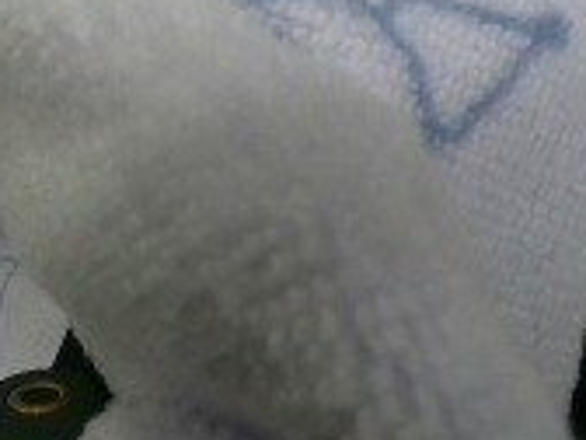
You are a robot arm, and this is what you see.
Question: Let me check the distance from the surface at x=395, y=54 to the surface at x=95, y=403. Use meters.
Answer: The distance is about 0.049 meters.

Question: How far does the surface at x=395, y=54 lie from the point of view of this shot in meters?
Answer: Approximately 0.073 meters.

Question: If I'm looking through this camera, how far away is the surface at x=113, y=438 in meters?
Answer: It's roughly 0.071 meters from the lens.

